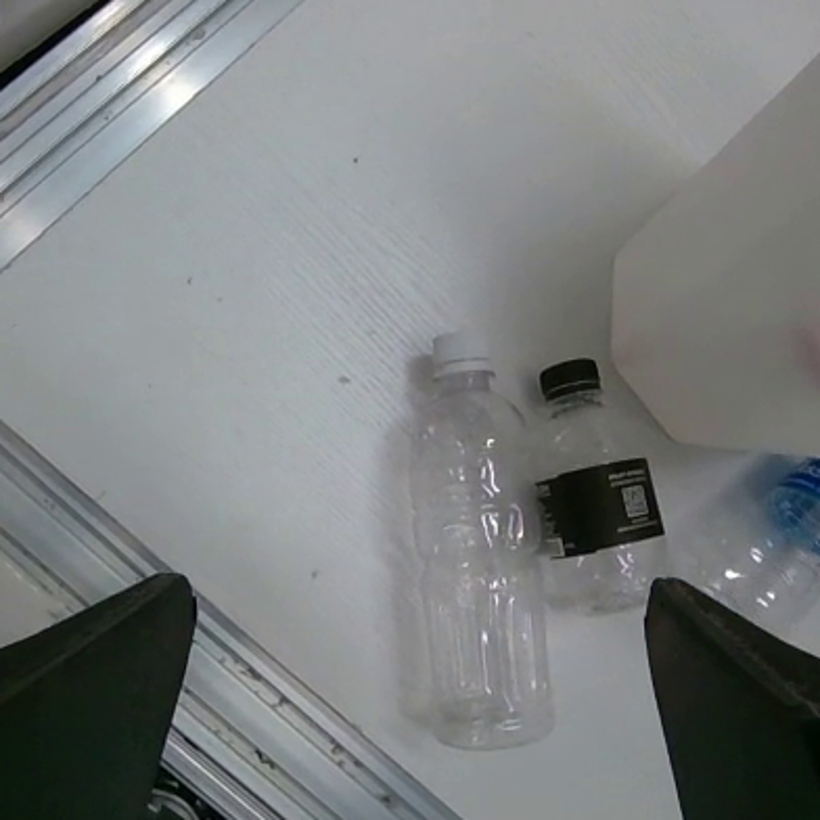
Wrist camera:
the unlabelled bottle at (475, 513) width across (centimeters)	6.3
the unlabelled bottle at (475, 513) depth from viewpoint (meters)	0.410
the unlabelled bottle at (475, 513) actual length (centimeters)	20.8
